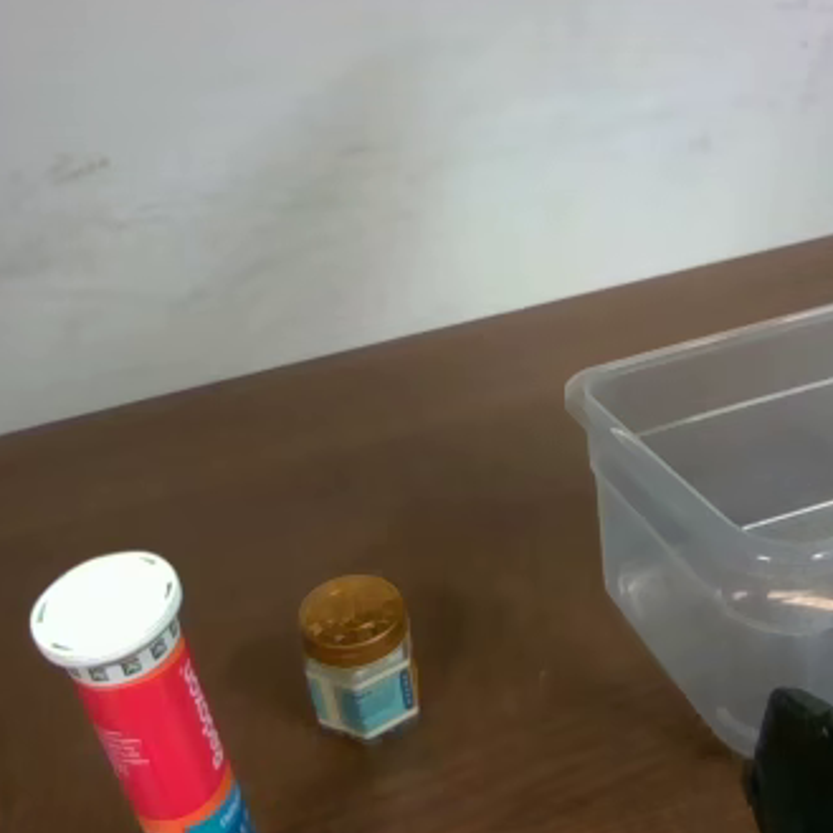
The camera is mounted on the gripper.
> Suppose one were moved onto the camera's line of sight to the other, both keeping their distances. Which of the small amber jar located at 353,608 or the white cap located at 112,601 would do the blocking?
The white cap.
> If the white cap located at 112,601 and the small amber jar located at 353,608 got mixed up and traded places, where would the white cap located at 112,601 sit relative to the small amber jar located at 353,608 afterward, right or left?
Right.
> Name the side of the small amber jar located at 353,608 where the white cap located at 112,601 isn't, left or right.
Right.
> If a sonar at the camera pinged, whose echo would come back first, the small amber jar located at 353,608 or the white cap located at 112,601?
The white cap.
